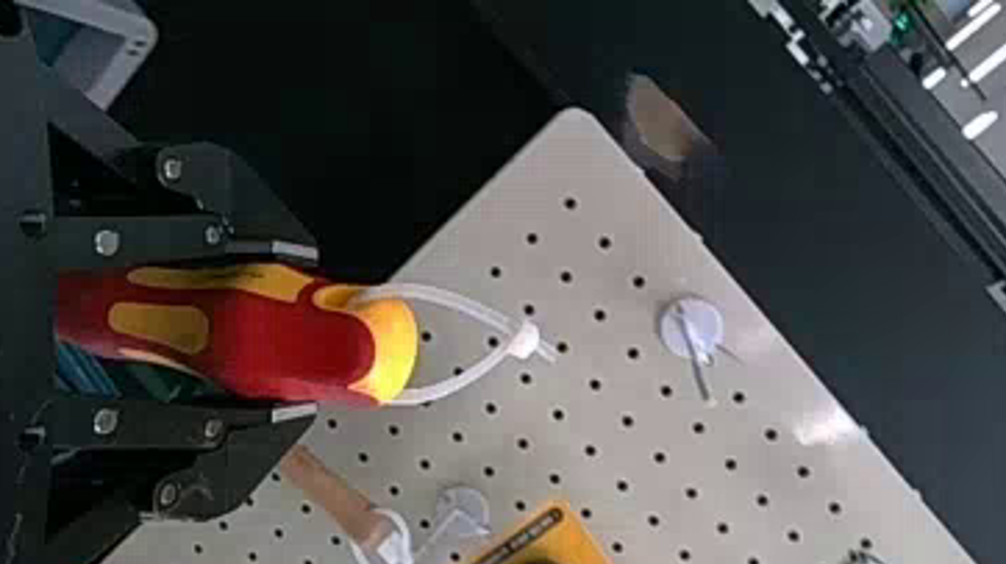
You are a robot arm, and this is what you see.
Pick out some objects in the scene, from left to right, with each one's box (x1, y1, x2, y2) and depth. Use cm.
wooden tool handle: [281, 445, 392, 547], 28.4 cm
white pegboard hook: [414, 486, 492, 564], 37.3 cm
white pegboard hook: [659, 297, 725, 406], 33.4 cm

